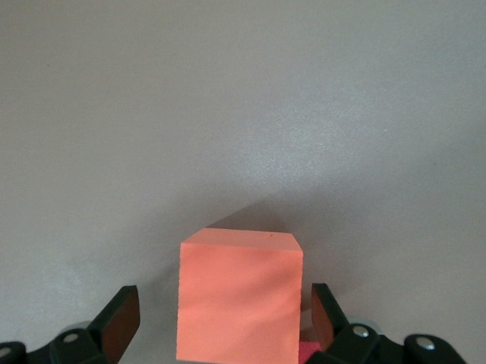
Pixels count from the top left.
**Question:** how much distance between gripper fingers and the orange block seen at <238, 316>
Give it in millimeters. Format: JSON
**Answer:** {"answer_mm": 21}

